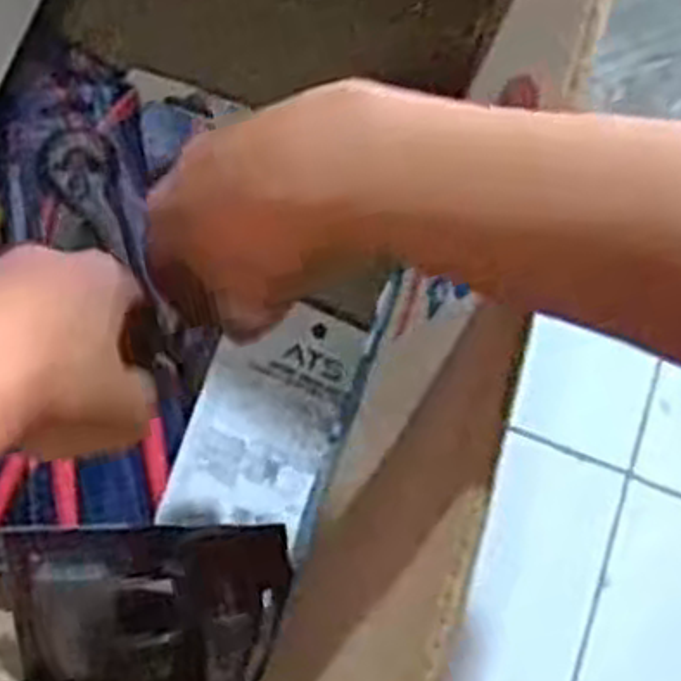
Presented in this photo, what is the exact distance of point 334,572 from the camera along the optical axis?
17.14 inches

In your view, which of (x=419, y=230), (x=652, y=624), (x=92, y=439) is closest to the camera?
(x=419, y=230)

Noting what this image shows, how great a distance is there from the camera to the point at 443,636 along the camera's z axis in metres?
0.339

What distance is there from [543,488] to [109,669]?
3.012 feet

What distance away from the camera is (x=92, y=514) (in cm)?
60.0

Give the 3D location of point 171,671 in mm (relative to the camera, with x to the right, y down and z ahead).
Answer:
(-81, 157, 576)

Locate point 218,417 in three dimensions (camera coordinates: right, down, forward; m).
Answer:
(-0.064, 0.040, 0.621)

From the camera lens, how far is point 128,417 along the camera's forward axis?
0.396 metres

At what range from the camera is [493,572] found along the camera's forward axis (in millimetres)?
1417

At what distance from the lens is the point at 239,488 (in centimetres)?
61.8

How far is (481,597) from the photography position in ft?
4.680

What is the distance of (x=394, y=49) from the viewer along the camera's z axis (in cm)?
68.7

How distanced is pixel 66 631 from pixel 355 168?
1.075 ft

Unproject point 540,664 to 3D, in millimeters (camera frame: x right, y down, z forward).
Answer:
(219, 360, 1406)

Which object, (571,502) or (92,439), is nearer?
(92,439)

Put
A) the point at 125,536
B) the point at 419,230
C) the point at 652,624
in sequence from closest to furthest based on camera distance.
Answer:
the point at 419,230
the point at 125,536
the point at 652,624

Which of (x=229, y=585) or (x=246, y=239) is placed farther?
(x=229, y=585)

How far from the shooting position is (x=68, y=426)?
37.0 cm

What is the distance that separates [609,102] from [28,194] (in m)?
1.138

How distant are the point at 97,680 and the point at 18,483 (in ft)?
0.338

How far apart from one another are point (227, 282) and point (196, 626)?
9.25 inches

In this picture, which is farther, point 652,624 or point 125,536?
point 652,624

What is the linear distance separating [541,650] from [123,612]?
3.030 ft
